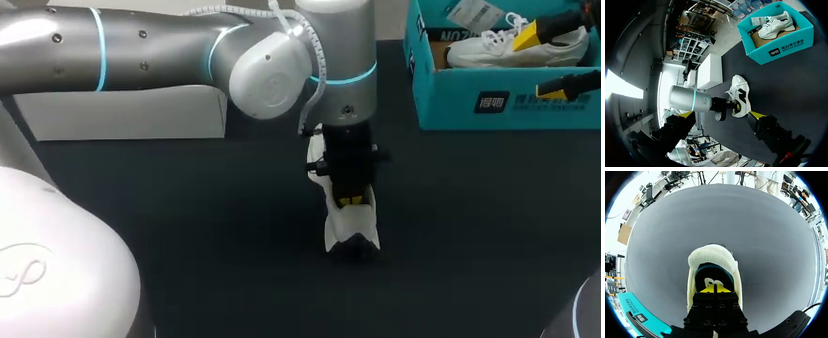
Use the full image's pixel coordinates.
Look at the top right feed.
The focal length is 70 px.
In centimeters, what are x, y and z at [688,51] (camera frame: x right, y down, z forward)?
(-192.2, -198.5, 362.6)

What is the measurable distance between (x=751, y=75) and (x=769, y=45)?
0.830 feet

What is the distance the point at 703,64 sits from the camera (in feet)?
2.736

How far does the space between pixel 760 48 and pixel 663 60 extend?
17.843 feet

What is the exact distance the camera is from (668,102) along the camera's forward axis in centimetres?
23.4

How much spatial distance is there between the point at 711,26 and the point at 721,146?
5.978m

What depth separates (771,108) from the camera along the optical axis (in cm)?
31.4

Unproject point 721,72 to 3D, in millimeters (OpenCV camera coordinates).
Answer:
(1, -132, 727)

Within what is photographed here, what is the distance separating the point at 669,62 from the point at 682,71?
1189 mm

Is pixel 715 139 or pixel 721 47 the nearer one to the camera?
pixel 715 139

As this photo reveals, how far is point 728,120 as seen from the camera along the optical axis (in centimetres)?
58.5

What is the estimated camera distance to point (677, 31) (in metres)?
2.052

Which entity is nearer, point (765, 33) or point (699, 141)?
point (765, 33)

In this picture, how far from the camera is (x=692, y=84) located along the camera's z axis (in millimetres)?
1699

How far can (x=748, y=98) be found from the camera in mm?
452

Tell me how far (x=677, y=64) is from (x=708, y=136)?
14.887ft

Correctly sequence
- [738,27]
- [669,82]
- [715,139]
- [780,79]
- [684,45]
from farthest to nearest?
1. [669,82]
2. [684,45]
3. [715,139]
4. [738,27]
5. [780,79]

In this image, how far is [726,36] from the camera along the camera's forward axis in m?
2.143

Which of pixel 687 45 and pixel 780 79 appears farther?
pixel 687 45

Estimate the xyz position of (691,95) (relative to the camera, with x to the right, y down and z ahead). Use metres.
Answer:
(-0.120, 0.039, 0.272)

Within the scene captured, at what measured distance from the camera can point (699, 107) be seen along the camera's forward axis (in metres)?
0.281

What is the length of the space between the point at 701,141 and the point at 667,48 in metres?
5.740

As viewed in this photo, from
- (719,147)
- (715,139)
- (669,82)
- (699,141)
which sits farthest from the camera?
(669,82)
